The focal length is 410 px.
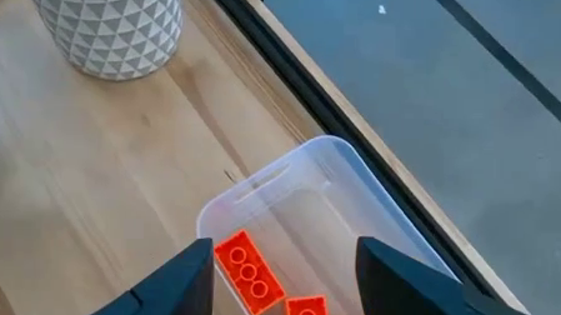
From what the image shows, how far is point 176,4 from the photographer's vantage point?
39.1 cm

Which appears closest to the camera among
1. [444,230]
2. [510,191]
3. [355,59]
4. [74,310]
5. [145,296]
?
[145,296]

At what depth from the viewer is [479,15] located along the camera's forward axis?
5.938ft

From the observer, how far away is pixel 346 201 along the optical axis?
39.6cm

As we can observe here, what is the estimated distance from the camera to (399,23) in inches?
67.95

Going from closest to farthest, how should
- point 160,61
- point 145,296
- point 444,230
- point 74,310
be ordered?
point 145,296, point 74,310, point 444,230, point 160,61

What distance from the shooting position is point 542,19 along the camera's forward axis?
184.7cm

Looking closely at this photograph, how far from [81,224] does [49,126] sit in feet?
0.35

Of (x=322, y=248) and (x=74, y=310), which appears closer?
(x=74, y=310)

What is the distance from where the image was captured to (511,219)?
55.58 inches

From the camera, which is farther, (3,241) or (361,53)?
(361,53)

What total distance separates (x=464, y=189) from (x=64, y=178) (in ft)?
4.45

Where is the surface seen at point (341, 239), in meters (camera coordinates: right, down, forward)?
(0.057, 0.077, 0.382)

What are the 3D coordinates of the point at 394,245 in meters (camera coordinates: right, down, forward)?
(0.107, 0.084, 0.387)

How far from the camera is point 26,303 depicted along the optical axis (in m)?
0.31

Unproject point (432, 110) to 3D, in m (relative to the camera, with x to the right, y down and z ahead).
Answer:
(0.561, -0.171, 1.560)

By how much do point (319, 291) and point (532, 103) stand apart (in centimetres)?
162.4

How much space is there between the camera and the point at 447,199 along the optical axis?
1.41 m

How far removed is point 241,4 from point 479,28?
63.64 inches

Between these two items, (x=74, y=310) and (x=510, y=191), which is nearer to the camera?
(x=74, y=310)

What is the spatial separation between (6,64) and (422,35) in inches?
63.57

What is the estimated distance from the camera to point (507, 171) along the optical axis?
1492 mm

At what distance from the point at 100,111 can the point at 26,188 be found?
0.10m
